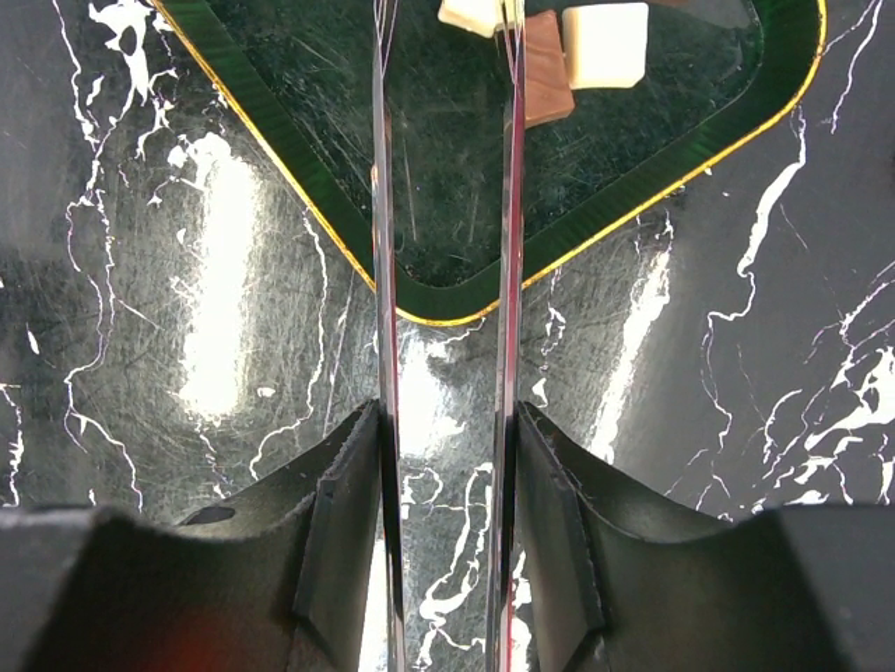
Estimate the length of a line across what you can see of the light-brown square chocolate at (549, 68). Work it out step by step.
True size ~ 1.4 cm
Endpoints: (524, 70), (565, 67)
Apparent size = sqrt((565 - 524)**2 + (70 - 67)**2) = 41 px
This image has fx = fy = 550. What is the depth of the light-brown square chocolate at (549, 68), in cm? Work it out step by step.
Depth = focal length * true size / apparent size = 550 * 1.4 / 41 = 18.8 cm
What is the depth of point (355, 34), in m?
0.196
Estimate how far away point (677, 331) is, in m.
0.243
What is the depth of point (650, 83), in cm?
20.4
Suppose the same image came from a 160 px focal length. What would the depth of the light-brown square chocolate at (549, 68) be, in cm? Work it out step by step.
Depth = focal length * true size / apparent size = 160 * 1.4 / 41 = 5.5 cm
